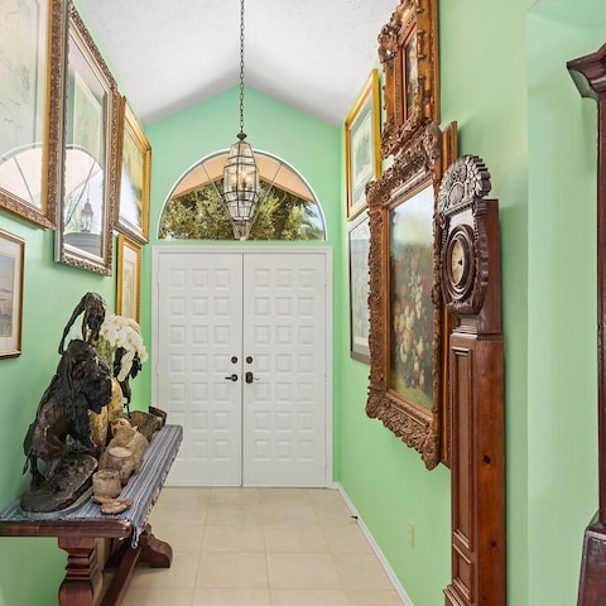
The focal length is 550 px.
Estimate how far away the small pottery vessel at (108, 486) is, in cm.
199.4
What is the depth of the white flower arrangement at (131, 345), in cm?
265.2
